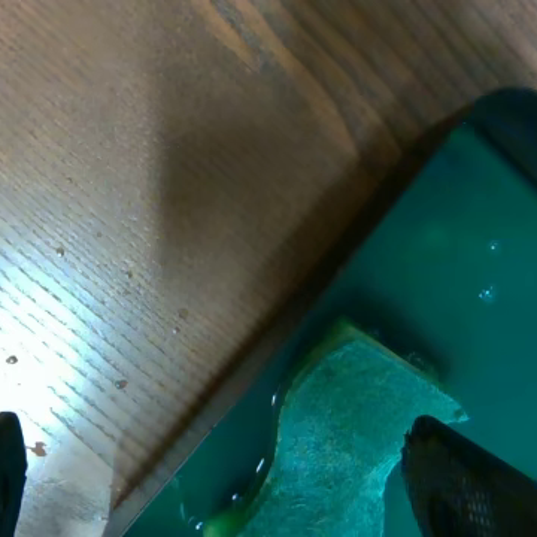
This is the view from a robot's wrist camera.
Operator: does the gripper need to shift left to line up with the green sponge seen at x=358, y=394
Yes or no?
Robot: no
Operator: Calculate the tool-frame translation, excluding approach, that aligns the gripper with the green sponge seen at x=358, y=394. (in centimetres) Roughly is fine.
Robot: right: 6, then down: 6
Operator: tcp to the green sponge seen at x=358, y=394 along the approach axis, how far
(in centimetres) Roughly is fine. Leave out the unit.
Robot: 9
